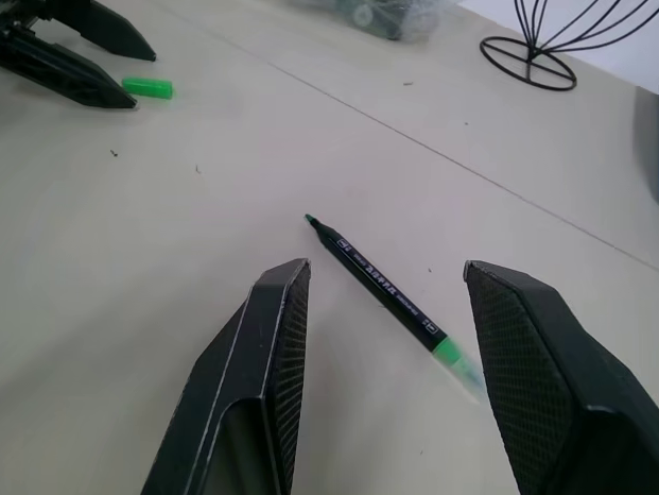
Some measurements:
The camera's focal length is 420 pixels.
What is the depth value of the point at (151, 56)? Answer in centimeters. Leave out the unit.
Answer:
32.5
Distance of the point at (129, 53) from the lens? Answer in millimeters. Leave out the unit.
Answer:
320
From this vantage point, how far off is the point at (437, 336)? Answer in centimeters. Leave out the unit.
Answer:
21.3
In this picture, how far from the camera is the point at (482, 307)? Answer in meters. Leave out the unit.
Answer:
0.093
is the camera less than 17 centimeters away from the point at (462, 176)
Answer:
no
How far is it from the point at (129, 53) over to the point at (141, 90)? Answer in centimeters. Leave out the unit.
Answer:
5.6
